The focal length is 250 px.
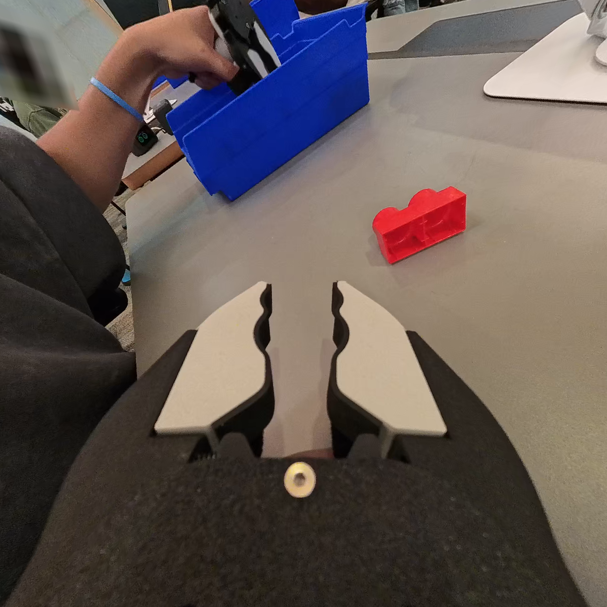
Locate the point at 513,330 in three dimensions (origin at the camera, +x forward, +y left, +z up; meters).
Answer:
(0.154, -0.127, -0.016)

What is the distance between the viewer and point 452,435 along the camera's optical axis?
0.200ft

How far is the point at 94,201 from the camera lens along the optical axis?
14.56 inches

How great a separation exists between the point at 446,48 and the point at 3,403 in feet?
2.168

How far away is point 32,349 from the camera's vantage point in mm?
212

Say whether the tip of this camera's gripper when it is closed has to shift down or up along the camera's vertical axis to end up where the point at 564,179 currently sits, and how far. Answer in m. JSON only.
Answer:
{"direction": "up", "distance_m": 0.085}

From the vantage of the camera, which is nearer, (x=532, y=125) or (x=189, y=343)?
(x=189, y=343)

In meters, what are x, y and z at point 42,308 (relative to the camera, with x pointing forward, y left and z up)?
(0.233, 0.238, -0.004)

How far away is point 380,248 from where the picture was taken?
8.52 inches

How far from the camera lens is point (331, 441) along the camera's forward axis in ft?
0.523

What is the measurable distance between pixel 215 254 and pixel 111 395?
18.8 cm

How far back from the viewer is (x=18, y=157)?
27.7 cm

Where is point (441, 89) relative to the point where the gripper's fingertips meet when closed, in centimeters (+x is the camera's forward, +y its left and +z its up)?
(19.0, -18.1, 27.0)

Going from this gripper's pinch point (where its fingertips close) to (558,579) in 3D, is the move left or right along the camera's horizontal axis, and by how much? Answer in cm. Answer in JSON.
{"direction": "right", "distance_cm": 4.2}

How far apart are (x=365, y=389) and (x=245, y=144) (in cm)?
37.8

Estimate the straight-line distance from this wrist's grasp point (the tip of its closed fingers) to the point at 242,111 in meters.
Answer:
0.300

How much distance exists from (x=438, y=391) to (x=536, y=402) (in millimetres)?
106

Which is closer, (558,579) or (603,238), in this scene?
(558,579)

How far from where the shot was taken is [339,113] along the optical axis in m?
0.381

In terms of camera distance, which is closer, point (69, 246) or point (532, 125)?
point (532, 125)

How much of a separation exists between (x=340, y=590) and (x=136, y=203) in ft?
2.366

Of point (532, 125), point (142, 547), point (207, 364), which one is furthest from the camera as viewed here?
point (532, 125)

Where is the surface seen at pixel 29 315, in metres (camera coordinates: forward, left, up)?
(0.221, 0.238, -0.010)

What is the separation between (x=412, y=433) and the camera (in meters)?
0.062

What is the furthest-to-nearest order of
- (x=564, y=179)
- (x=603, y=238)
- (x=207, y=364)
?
(x=564, y=179)
(x=603, y=238)
(x=207, y=364)

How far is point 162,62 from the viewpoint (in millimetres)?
348

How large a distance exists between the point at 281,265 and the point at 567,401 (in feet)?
0.749
